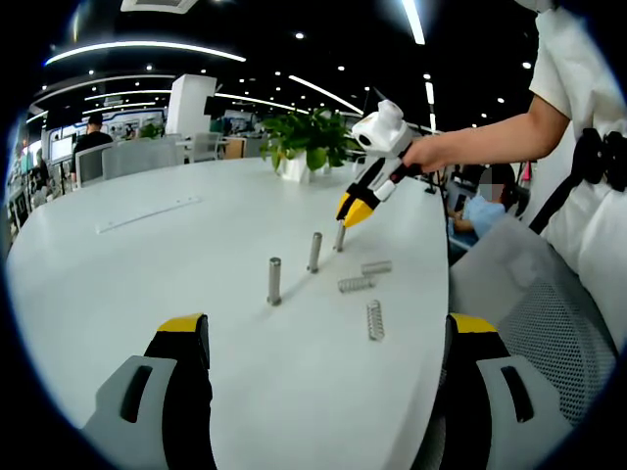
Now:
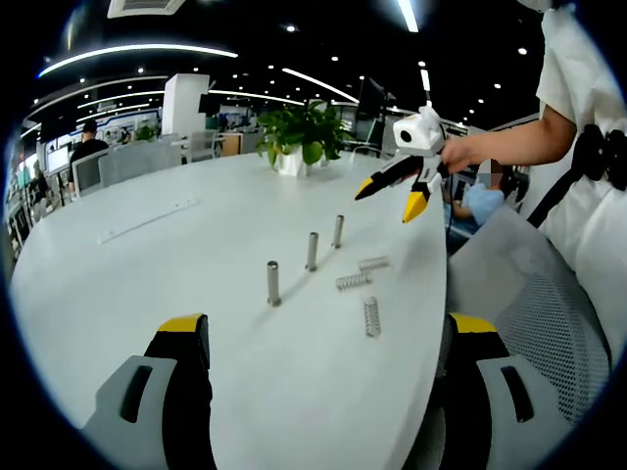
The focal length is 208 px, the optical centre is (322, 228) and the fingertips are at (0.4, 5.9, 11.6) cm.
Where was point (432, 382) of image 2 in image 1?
[436, 388]
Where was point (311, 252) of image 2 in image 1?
[313, 253]
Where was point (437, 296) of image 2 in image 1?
[439, 301]
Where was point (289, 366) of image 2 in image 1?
[289, 367]
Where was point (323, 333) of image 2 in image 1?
[325, 334]
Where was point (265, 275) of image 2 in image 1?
[267, 272]
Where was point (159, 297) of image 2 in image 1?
[157, 291]
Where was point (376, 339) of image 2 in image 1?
[380, 343]
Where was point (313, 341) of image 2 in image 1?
[315, 342]
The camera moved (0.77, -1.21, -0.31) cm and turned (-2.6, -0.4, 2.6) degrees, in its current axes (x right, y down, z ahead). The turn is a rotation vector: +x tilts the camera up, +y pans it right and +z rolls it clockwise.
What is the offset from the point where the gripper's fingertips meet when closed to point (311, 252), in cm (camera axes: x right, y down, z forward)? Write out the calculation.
Same point in image 1: (313, 253)
Lens distortion: small
With the camera's turn undone = (313, 253) rotated by (2.6, 0.4, -2.6) degrees = (315, 244)
Parallax in y = 244 - 252 = -8 px, too small to triangulate
Depth ≈ 27.8 cm
Right of the camera = (x - centre x) · depth / focal length = (311 - 322) · 27.8 / 208 = -1.5 cm
Down from the camera = (y - centre y) · depth / focal length = (252 - 228) · 27.8 / 208 = 3.2 cm
Offset = (right, down, depth) - fingertips = (-1.5, 3.2, 27.8) - (0.4, 5.9, 11.6) = (-1.9, -2.7, 16.2) cm
Is that point where the fingertips would close? no
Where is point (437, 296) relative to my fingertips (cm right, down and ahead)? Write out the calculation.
Same point in image 1: (439, 301)
Lens distortion: too large to triangulate
Depth ≈ 26.5 cm
Right of the camera ≈ 17.3 cm
Down from the camera ≈ 10.1 cm
Offset = (right, down, depth) - fingertips = (17.3, 10.1, 26.5) - (0.4, 5.9, 11.6) = (16.9, 4.2, 14.9) cm
Is that point where the fingertips would close? no
